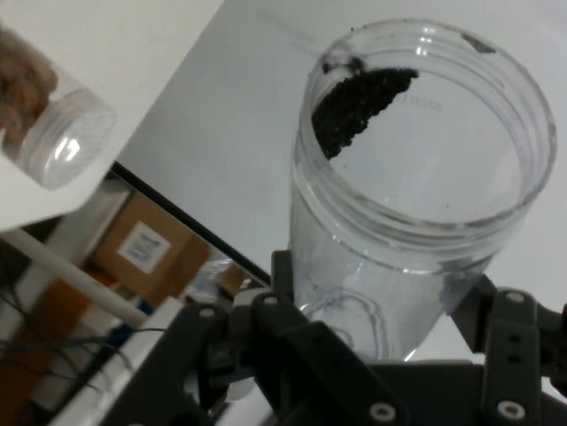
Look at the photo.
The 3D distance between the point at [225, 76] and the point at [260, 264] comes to 39 centimeters.
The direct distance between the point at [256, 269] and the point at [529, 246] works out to 53 centimeters.
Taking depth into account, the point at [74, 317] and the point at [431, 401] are 127 centimeters apart.
